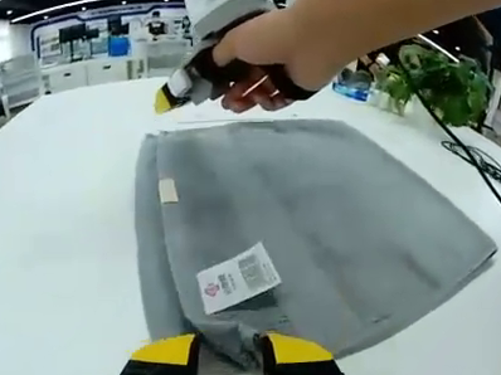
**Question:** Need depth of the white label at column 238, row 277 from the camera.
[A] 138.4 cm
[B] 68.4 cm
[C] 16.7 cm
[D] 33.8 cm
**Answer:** [C]

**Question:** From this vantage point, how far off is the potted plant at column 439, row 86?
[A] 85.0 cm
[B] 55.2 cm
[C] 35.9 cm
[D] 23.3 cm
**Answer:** [B]

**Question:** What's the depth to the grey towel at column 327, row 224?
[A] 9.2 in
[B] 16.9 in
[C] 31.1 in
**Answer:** [A]

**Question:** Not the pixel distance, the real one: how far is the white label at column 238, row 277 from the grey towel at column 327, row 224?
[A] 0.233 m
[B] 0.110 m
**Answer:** [B]

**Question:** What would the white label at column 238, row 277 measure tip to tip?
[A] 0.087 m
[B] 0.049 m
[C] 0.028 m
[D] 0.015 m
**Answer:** [B]

